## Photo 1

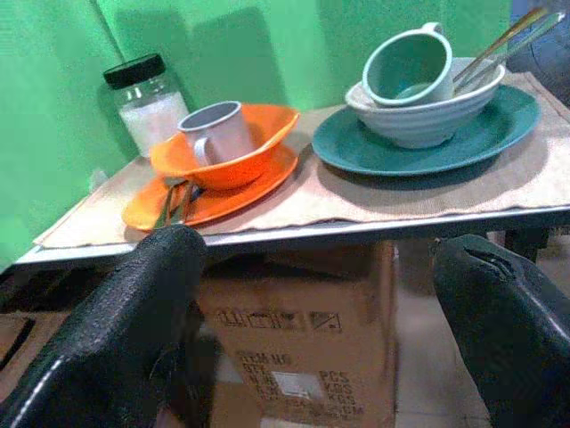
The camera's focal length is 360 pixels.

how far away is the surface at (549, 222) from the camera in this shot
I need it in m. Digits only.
0.269

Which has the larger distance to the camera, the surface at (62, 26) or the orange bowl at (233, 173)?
surface at (62, 26)

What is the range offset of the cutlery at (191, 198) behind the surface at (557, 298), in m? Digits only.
0.357

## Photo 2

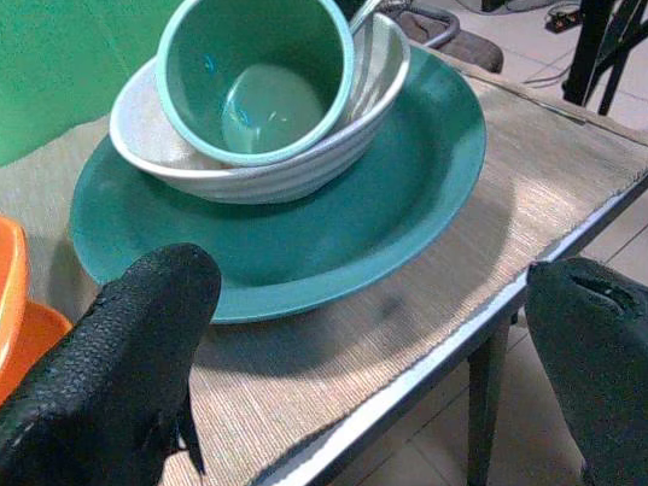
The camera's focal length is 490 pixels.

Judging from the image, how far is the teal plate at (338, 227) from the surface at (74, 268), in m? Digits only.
0.154

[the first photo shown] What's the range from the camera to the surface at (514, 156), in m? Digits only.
0.333

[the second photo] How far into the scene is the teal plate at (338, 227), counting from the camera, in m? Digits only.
0.252

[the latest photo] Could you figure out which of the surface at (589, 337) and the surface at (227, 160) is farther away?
surface at (227, 160)

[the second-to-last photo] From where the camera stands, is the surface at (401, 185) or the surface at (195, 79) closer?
surface at (401, 185)

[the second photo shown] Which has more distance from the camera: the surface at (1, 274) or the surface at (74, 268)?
surface at (74, 268)

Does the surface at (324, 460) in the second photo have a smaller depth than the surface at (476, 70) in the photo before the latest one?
yes

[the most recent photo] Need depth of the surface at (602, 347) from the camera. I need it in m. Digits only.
0.075

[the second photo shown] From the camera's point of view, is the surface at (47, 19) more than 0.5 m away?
no

